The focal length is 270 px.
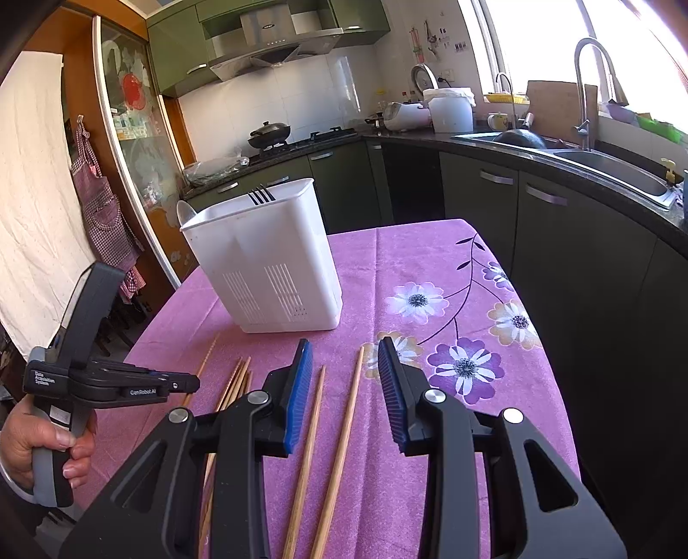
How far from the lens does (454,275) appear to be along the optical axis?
0.321m

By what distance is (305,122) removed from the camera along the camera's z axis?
6.163ft

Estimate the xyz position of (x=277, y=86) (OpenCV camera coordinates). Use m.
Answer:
(-0.516, -1.604, 1.667)

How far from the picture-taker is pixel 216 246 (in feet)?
0.783

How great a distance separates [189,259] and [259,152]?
36.44 inches

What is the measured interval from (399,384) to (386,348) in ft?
0.080

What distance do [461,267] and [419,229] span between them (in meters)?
0.137

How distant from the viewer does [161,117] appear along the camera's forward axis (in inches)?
50.10

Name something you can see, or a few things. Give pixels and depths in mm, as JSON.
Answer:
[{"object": "white bin", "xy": [262, 266], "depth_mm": 249}]

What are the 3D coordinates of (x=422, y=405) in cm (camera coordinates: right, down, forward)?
(2.5, 3.8, 7.4)

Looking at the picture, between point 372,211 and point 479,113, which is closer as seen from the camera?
point 479,113

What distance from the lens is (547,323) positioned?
0.570m

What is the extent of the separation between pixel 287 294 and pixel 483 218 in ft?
2.439

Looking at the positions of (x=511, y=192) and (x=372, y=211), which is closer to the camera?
(x=511, y=192)

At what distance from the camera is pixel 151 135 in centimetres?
113.9

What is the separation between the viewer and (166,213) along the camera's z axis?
126.6 cm

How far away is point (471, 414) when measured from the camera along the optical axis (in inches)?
2.76

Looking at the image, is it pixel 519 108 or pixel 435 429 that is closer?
pixel 435 429
